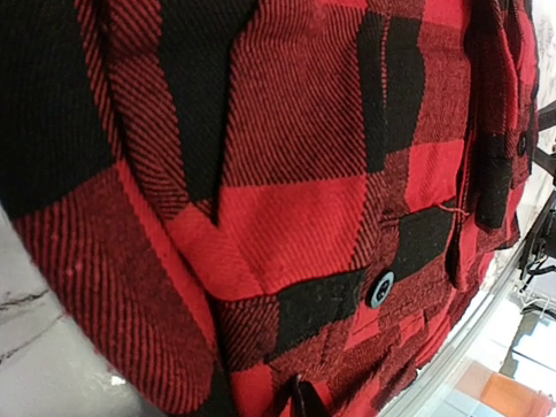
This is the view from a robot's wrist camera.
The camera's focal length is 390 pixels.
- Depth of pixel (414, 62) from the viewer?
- 0.093 m
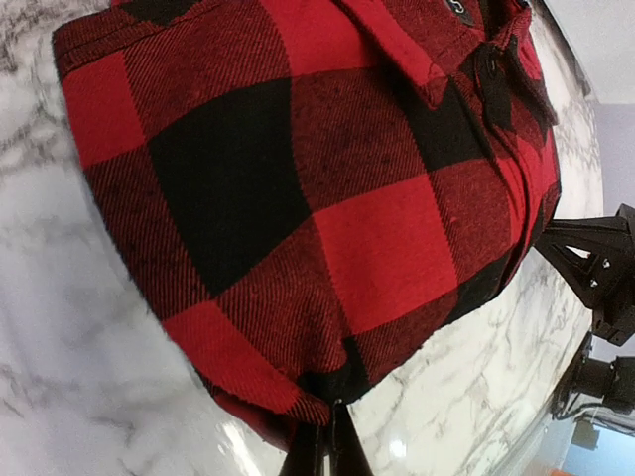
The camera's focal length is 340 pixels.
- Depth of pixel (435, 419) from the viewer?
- 0.190 m
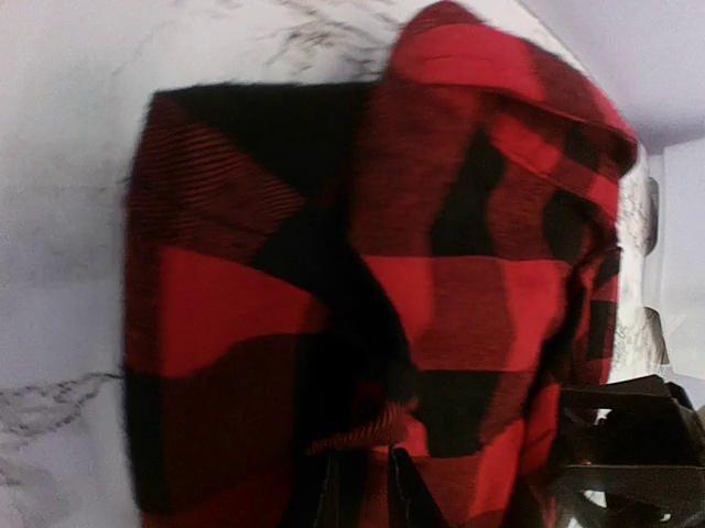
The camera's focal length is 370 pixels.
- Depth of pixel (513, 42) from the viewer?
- 0.077 m
